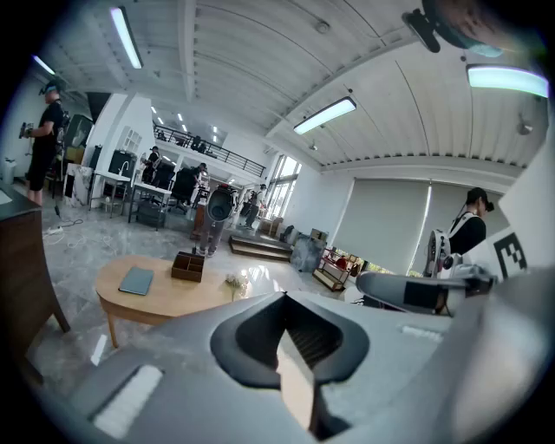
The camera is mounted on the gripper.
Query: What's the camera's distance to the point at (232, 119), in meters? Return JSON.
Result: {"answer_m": 2.28}
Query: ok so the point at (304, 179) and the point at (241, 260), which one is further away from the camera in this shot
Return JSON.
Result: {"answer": "point at (304, 179)"}
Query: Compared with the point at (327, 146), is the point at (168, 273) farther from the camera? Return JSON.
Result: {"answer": false}
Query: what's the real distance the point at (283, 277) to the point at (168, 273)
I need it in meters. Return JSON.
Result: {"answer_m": 1.84}
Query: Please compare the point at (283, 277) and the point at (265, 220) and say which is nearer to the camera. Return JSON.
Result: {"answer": "point at (283, 277)"}
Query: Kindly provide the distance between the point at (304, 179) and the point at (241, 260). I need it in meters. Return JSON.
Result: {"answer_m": 3.17}
